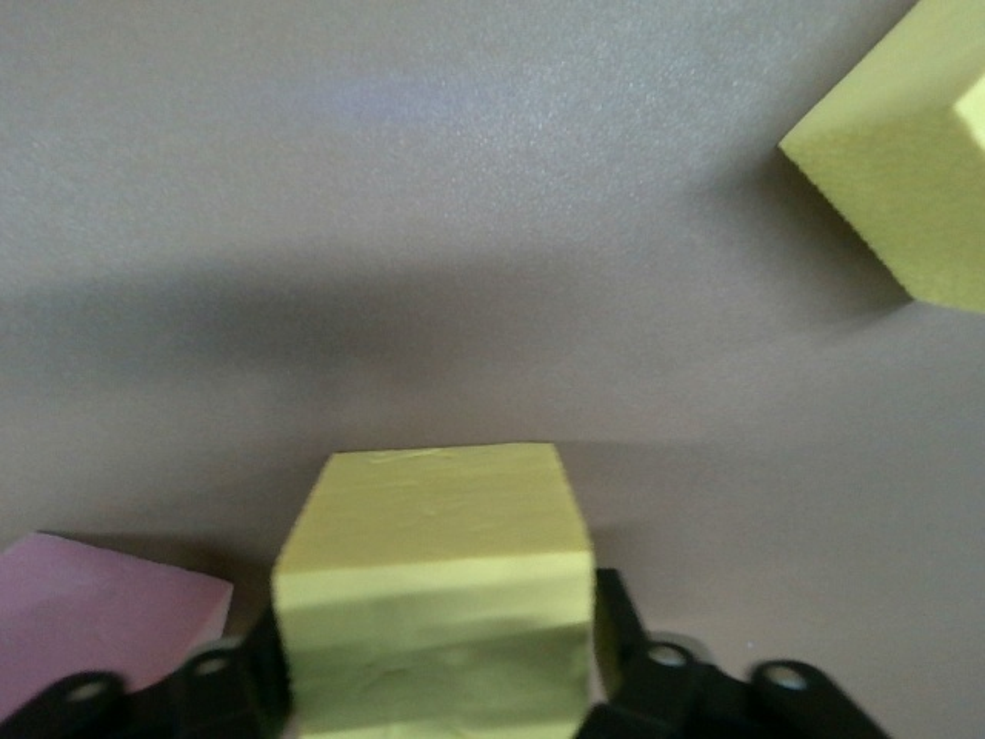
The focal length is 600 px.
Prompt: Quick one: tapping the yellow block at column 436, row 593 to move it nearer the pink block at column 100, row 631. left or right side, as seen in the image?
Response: right

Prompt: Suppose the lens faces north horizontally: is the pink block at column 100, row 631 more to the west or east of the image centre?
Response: west

